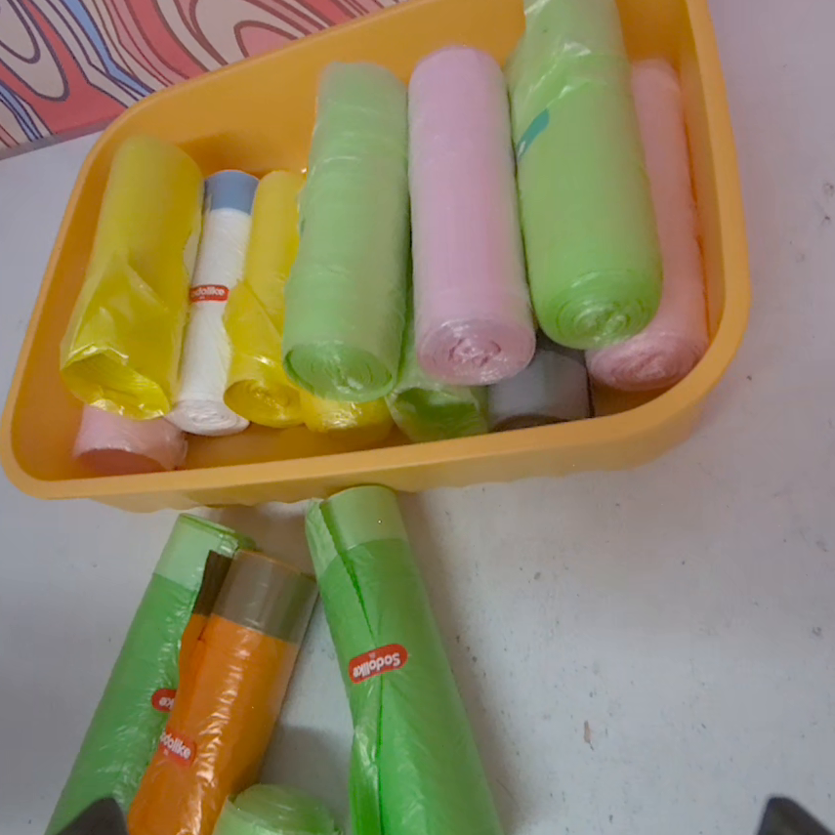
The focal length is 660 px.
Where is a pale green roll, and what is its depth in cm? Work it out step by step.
Position in the image: (591, 240)
Edges: (516, 159), (640, 142)
Size in pixels = √((640 - 516)² + (159 - 142)²) = 125 px
Physical size ≈ 4.8 cm
Distance = focal length × physical size / size in pixels = 660 × 4.8 / 125 = 25.3 cm
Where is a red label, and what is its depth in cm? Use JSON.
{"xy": [383, 660], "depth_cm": 25.6}
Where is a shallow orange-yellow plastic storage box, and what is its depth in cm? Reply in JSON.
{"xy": [239, 114], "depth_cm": 40.5}
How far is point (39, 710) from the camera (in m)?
0.357
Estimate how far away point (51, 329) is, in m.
0.367
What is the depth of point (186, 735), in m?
0.274
